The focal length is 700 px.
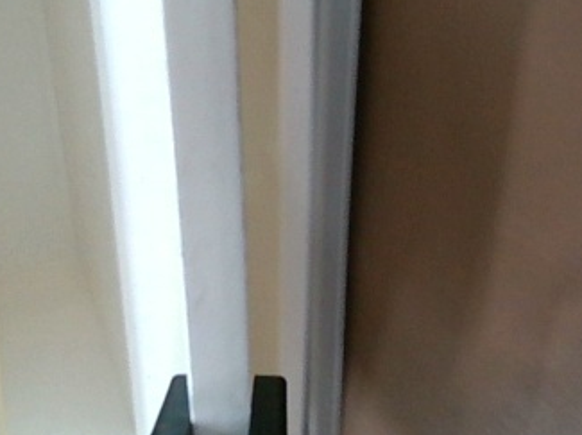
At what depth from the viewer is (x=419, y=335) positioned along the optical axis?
23.9 cm

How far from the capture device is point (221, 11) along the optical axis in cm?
11.5

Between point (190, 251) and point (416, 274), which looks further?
point (416, 274)

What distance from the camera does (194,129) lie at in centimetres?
12.0

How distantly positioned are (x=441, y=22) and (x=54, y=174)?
35.3cm

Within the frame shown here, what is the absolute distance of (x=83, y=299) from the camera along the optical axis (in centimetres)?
47.5

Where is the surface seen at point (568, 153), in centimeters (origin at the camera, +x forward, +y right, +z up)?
(16.4, 6.5, 1.5)

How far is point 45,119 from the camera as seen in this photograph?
0.46 m

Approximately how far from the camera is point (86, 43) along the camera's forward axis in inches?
11.88

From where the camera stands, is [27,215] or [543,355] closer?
[543,355]

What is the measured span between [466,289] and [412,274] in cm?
2.9

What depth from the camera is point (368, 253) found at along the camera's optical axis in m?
0.26

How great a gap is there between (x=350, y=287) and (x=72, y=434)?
0.17m

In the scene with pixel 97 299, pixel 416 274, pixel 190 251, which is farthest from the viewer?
pixel 97 299

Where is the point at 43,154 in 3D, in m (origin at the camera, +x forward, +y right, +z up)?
(0.472, -0.171, 0.043)

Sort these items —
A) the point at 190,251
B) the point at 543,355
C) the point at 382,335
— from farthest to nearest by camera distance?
the point at 382,335 > the point at 543,355 > the point at 190,251

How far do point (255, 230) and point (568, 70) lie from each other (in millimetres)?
141

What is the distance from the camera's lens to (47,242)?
0.50 metres

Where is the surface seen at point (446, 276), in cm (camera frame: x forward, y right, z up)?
(21.8, 4.8, -1.8)

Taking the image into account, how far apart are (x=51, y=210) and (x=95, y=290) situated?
7.6 cm

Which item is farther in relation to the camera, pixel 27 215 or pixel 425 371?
pixel 27 215

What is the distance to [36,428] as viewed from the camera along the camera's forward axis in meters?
0.34

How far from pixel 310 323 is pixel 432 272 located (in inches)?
2.81
